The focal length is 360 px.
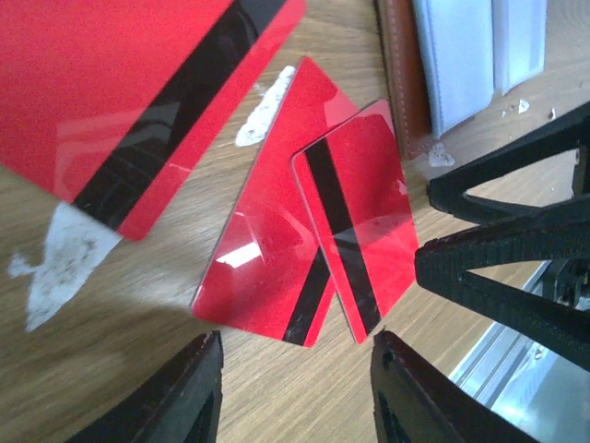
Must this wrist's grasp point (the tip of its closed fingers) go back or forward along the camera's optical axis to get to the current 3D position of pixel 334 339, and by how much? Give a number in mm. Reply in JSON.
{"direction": "forward", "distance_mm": 45}

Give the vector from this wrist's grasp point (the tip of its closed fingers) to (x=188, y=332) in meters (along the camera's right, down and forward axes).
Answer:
(-0.030, -0.005, 0.004)

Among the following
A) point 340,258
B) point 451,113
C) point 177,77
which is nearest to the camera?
point 177,77

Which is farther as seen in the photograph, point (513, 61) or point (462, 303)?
point (513, 61)

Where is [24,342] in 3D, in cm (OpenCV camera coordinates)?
(-5.6, 2.5, 7.5)

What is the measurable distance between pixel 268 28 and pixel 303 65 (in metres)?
0.016

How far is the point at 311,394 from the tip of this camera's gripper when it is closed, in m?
0.051

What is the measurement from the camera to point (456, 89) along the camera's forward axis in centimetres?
15.6

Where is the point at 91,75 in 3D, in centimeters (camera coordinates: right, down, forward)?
(-4.3, -3.2, 7.6)

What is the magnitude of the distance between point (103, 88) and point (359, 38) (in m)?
0.089

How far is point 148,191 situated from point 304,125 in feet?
0.177

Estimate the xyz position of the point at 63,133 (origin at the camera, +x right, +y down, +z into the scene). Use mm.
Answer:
(-47, -19, 74)

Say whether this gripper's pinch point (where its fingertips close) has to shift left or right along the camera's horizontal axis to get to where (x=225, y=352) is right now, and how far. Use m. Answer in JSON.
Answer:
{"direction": "left", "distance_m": 0.021}

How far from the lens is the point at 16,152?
0.069 metres

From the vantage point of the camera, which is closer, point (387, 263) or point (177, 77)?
point (177, 77)

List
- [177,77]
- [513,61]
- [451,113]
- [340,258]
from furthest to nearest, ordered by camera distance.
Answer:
1. [513,61]
2. [451,113]
3. [340,258]
4. [177,77]

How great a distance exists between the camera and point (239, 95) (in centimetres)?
9.8

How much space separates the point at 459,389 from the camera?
0.204 ft

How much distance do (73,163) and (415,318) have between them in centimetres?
16.1

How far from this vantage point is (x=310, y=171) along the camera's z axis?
4.72 inches

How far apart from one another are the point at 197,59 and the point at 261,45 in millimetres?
21

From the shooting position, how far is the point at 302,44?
0.365 feet

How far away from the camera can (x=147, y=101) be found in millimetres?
83

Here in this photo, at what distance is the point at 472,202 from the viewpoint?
6.46 inches

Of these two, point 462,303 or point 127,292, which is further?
point 462,303

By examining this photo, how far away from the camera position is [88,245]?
0.080 m

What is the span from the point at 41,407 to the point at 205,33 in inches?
3.72
